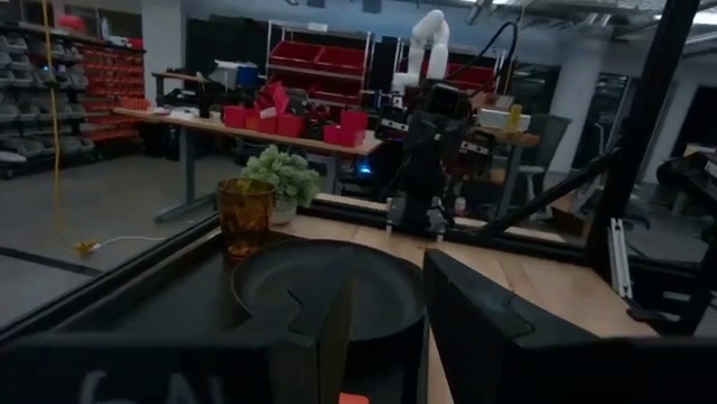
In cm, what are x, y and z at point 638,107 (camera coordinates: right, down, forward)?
(49.8, -17.7, 64.5)

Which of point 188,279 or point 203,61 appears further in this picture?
point 203,61

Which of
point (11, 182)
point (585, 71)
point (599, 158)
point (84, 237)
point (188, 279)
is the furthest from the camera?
point (585, 71)

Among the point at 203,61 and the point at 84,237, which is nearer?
the point at 84,237

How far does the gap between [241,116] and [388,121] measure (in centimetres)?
210.4

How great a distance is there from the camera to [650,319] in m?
0.550

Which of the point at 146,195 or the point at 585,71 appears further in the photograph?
the point at 585,71

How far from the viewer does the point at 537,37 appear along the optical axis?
4630mm

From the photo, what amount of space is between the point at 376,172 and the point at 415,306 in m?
2.257

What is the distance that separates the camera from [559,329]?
0.198 ft

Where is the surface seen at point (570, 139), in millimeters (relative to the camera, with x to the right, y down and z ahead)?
(2668, -842, 4589)

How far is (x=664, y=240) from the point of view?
10.433ft

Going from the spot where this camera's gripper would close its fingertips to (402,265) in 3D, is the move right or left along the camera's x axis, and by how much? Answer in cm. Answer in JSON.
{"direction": "right", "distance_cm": 5.4}

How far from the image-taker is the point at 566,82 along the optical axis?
15.136 feet

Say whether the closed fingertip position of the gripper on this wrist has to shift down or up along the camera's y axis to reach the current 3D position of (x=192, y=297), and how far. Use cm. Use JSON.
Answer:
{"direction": "down", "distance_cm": 9.7}

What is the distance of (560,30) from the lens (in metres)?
4.570

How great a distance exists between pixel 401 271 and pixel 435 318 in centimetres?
46.7

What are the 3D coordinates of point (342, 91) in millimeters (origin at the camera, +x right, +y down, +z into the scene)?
(-232, -1383, 4391)

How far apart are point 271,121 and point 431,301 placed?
246.6 cm

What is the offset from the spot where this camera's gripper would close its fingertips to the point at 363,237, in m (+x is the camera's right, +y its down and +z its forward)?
(-0.006, 0.043, 0.612)

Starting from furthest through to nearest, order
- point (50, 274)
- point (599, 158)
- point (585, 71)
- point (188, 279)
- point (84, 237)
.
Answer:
point (585, 71) → point (84, 237) → point (50, 274) → point (599, 158) → point (188, 279)

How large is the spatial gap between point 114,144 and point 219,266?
444.5 centimetres

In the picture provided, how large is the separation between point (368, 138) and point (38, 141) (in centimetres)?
317.8

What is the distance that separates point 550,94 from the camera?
466.9cm

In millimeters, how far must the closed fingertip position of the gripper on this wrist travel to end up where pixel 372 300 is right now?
403

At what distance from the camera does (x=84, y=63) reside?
12.027 feet

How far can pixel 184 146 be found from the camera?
9.356 ft
